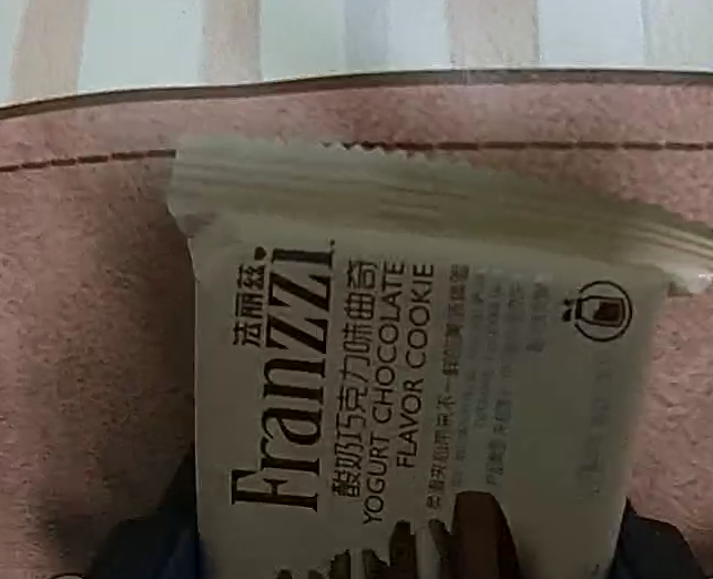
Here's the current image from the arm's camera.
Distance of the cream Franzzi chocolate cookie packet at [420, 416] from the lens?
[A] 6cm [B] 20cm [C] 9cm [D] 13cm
C
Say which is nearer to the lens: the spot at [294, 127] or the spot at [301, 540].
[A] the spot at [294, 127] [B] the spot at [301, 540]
B
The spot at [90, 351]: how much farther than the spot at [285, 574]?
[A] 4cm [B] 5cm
A
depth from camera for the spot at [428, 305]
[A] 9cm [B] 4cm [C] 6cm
A
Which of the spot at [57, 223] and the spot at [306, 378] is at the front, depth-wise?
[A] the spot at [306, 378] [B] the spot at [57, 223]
A
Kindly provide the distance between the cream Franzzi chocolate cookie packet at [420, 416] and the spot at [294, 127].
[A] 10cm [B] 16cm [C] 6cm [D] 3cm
C
